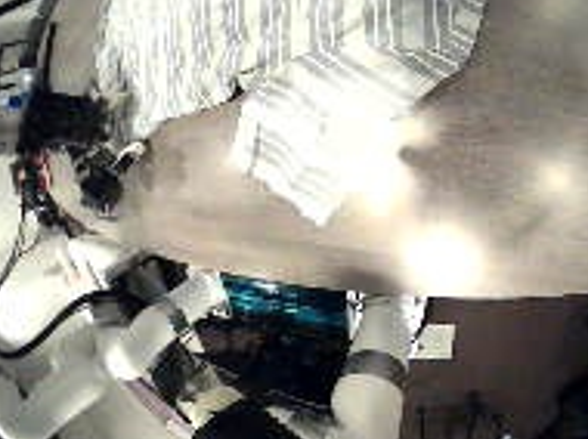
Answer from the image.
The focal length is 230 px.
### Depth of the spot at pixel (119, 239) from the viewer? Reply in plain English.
I'd estimate 61.1 cm.

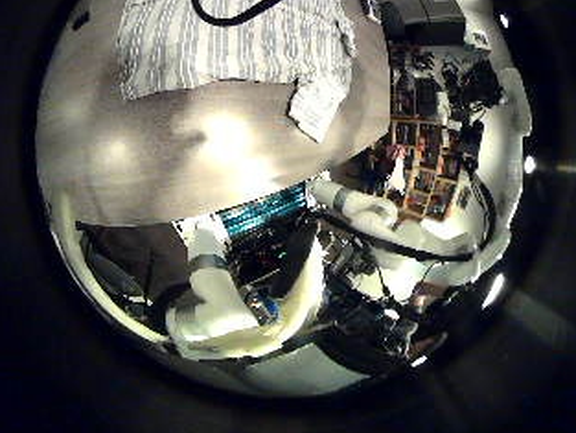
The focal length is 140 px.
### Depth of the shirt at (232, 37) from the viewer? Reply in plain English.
I'd estimate 9.3 cm.

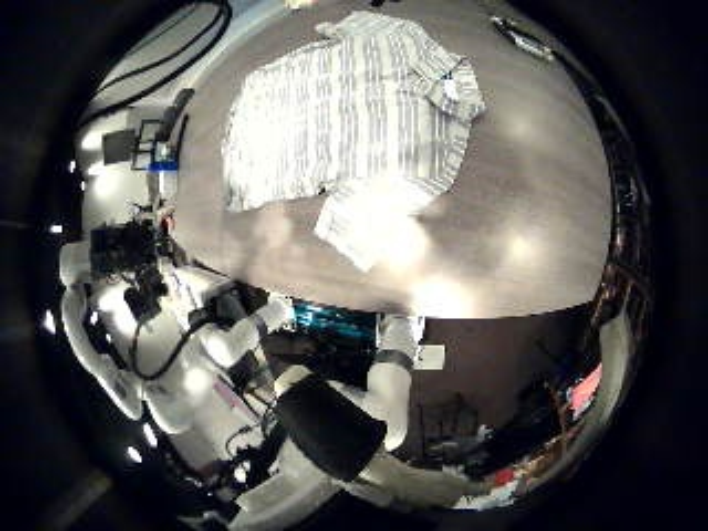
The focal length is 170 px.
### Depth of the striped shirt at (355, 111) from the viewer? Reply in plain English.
I'd estimate 26.8 cm.

